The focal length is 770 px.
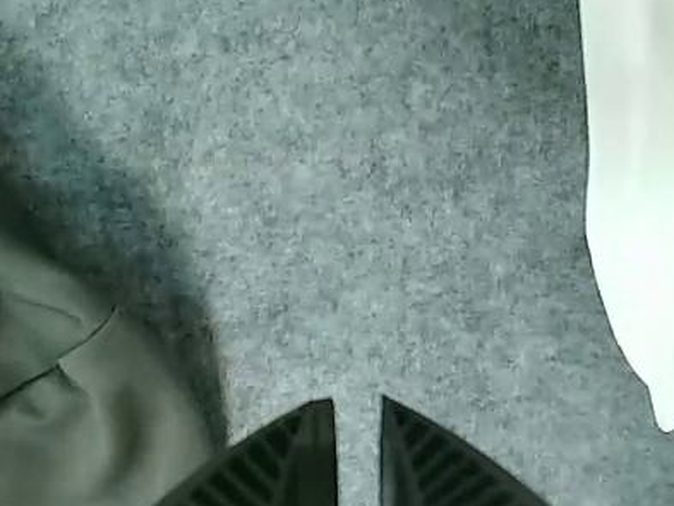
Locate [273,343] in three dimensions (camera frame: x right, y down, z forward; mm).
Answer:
(-20, 28, 239)

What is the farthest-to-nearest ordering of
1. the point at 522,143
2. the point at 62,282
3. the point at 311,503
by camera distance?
the point at 522,143 → the point at 62,282 → the point at 311,503

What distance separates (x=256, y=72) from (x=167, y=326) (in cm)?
8.1

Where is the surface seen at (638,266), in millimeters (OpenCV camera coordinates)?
(83, 4, 209)

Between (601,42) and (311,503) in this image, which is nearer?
(311,503)

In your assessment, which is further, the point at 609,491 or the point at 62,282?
the point at 609,491

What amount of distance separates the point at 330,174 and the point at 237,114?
0.103ft

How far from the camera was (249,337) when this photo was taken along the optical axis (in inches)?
9.43

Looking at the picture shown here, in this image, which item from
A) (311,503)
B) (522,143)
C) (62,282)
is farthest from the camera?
(522,143)

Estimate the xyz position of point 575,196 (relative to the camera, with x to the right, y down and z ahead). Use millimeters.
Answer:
(69, -16, 222)

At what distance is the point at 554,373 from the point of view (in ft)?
0.757

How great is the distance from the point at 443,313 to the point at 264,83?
0.279 ft

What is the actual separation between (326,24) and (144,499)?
0.156 m

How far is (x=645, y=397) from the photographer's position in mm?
229

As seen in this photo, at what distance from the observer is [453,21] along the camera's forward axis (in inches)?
8.56

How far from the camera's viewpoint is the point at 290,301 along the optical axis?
0.236 metres

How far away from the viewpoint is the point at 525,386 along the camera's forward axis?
0.233 m

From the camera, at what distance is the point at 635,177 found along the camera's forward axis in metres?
0.206

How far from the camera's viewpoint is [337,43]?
0.222 meters

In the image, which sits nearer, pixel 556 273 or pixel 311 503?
pixel 311 503

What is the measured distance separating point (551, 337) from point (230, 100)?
0.385 ft

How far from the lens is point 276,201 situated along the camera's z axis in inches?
9.11

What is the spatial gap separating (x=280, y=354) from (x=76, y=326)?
0.204 ft
